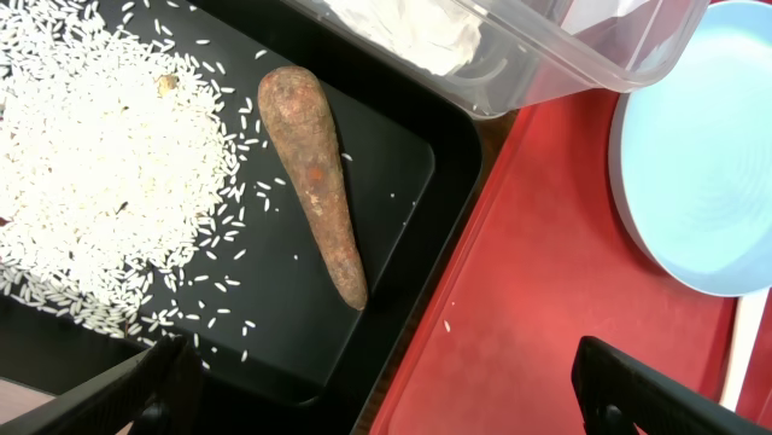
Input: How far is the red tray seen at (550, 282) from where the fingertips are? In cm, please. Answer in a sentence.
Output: I estimate 18.2 centimetres.
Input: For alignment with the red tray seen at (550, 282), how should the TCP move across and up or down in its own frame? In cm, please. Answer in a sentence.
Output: The gripper should go 10.3 centimetres right and 7.1 centimetres down.
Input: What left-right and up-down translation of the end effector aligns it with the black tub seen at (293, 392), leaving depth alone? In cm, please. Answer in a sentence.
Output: Shift it 5.0 centimetres left and 10.7 centimetres down.
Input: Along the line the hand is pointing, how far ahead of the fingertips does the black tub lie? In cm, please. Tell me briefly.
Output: Still 7.9 centimetres.
